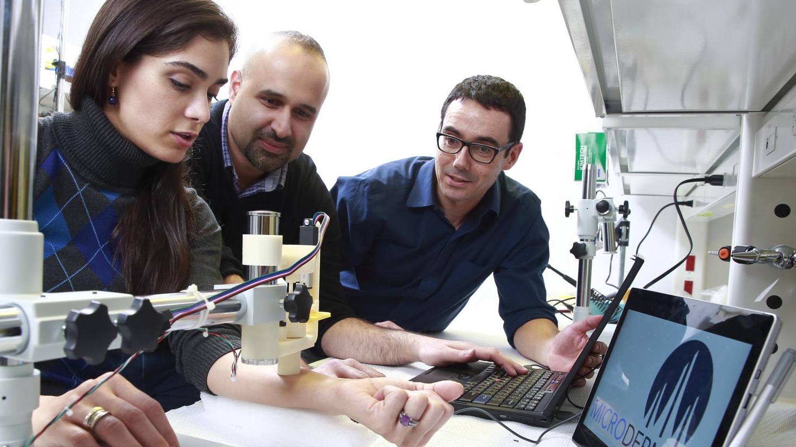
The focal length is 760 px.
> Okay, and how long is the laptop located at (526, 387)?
Around 326 millimetres, longest side.
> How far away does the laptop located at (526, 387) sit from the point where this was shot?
About 1075 millimetres from the camera.
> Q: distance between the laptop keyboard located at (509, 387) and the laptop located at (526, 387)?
My estimate is 25 millimetres.
